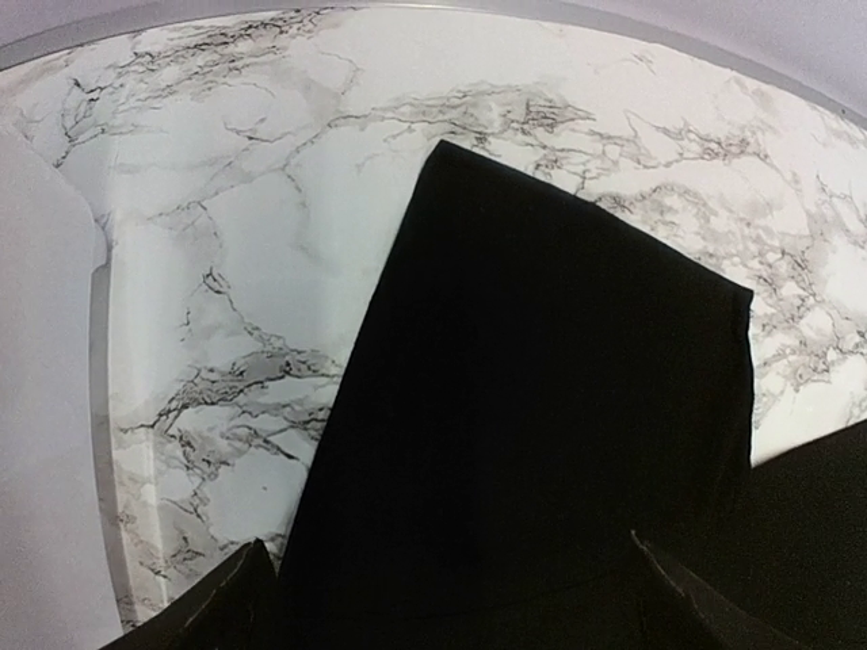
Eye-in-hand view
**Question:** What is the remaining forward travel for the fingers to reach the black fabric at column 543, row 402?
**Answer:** 104 millimetres

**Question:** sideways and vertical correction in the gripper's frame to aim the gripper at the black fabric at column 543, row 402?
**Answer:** 44 millimetres to the right, 22 millimetres down

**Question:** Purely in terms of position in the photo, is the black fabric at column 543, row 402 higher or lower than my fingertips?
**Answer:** higher

